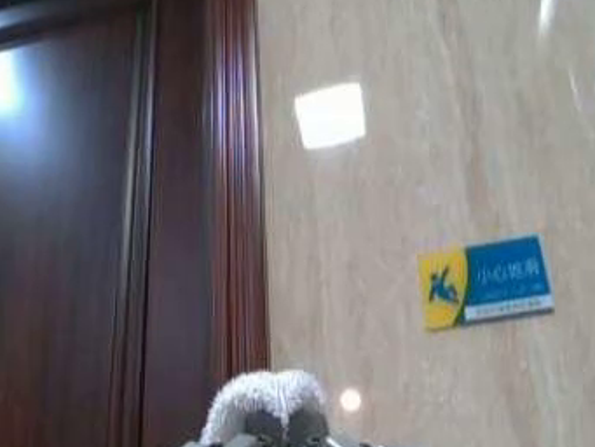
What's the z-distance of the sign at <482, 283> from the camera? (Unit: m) About 0.560 meters from the camera.
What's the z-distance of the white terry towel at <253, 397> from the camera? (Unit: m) About 0.197 meters from the camera.
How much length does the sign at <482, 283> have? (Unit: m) My estimate is 0.118 meters.
